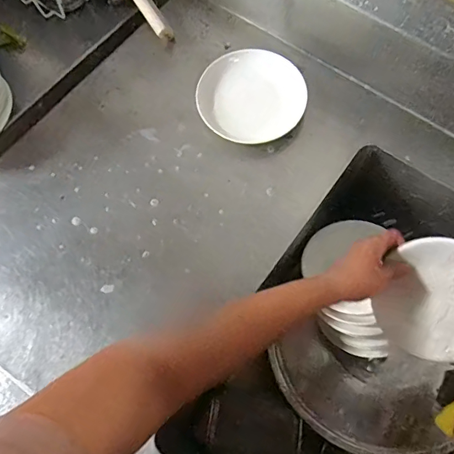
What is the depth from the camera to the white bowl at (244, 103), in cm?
60.2
